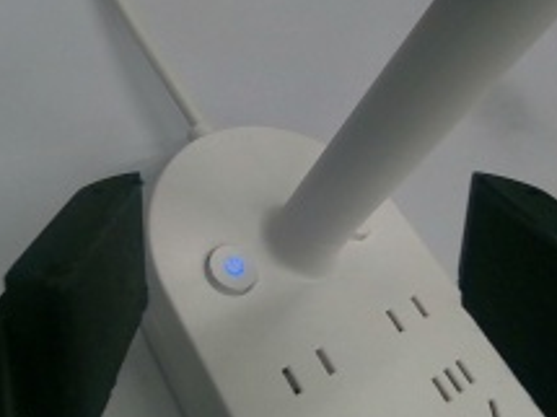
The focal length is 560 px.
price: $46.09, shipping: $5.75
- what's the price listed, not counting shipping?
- the listed price is $46.09.
- Using depth, how far is the stem located at 405,112 from point 154,314, in m?
- 0.094 m.
- Work out which of the stem located at 405,112 and the round button located at 231,270 is closer to the camera.
- The stem.
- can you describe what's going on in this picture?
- a white device with a rounded end sits on a pale surface, with a thick white post rising from it and a cord running off behind. it has a round button with a glowing blue power symbol and several dark slots on top. two dark gripper fingers show at the left and right edges.
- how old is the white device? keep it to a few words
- can't tell from the photo
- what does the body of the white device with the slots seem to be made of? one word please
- plastic
